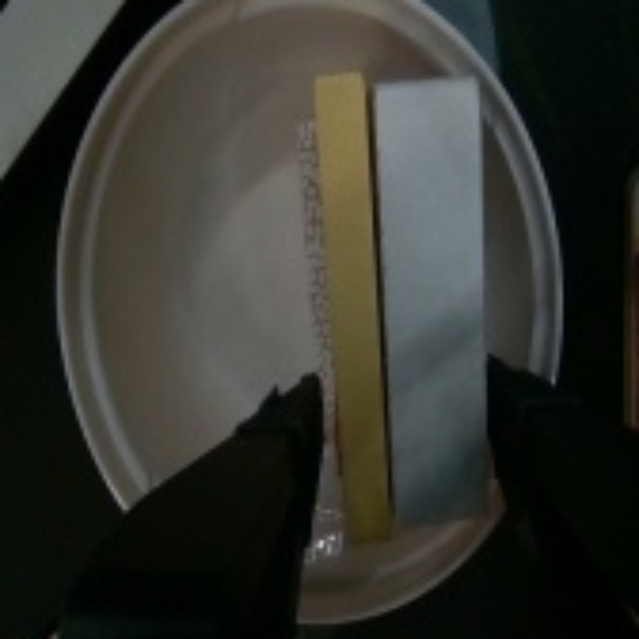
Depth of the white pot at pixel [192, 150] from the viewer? 171mm
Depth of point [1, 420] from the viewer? 214mm
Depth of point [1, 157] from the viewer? 165mm
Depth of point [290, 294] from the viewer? 196mm
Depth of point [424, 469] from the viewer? 120mm
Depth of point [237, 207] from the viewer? 192mm
